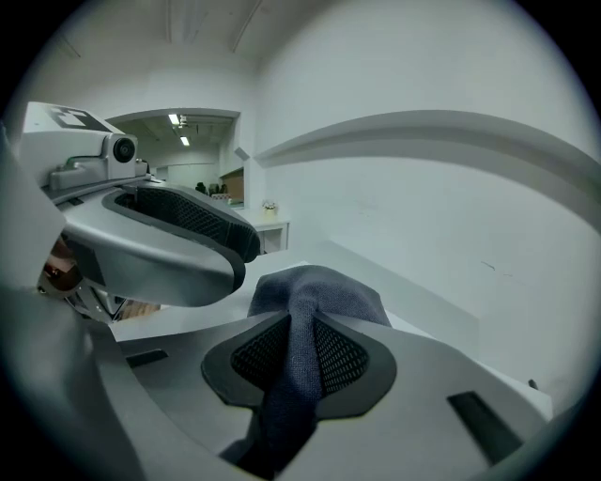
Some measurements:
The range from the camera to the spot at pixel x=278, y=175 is 153.4 centimeters.
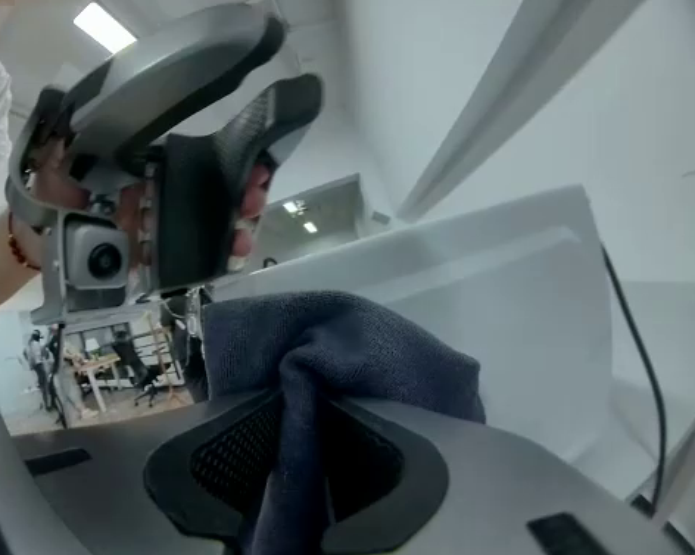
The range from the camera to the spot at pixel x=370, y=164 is 246.5 centimeters.
